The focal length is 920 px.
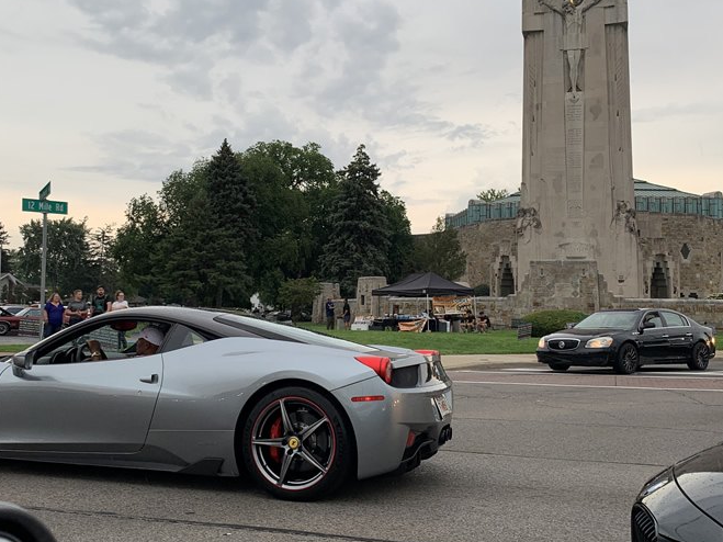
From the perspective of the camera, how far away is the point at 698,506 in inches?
111

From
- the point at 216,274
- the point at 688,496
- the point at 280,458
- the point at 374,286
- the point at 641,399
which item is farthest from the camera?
the point at 216,274

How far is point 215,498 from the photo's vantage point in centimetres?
652

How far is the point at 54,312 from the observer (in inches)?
784

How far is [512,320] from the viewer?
45.5m

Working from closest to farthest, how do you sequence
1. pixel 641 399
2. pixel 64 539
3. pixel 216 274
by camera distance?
pixel 64 539
pixel 641 399
pixel 216 274

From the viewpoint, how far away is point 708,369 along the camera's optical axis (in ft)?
74.3

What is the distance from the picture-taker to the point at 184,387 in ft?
21.8

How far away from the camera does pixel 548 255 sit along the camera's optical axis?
158 feet

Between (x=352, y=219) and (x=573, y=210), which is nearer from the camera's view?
(x=573, y=210)

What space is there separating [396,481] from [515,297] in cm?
3993

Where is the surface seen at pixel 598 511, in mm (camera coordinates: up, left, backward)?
(-1648, -1620, -6394)

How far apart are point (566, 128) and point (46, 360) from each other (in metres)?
44.0

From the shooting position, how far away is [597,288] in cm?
4505

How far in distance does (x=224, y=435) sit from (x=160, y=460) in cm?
57

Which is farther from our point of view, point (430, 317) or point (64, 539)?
point (430, 317)

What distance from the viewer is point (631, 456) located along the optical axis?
8796 millimetres

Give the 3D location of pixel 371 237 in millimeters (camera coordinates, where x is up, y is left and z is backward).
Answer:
(2688, -780, -73730)

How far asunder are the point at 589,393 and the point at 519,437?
5780mm

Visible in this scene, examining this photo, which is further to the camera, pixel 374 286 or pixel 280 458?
pixel 374 286

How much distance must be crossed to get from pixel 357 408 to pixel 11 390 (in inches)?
109

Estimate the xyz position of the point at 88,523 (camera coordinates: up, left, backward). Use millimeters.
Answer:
(-1577, 1704, -5703)

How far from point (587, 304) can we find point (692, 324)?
22.7 metres
